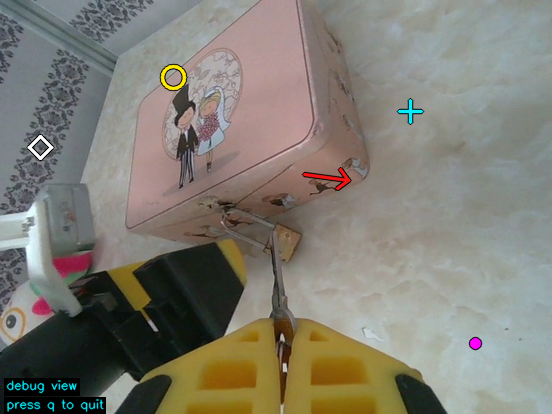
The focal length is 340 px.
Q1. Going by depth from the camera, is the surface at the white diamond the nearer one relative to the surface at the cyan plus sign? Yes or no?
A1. No

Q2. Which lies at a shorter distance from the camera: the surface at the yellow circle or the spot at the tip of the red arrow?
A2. spot at the tip of the red arrow

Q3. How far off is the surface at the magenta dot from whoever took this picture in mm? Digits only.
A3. 211

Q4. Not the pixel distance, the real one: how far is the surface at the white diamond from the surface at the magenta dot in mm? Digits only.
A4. 836

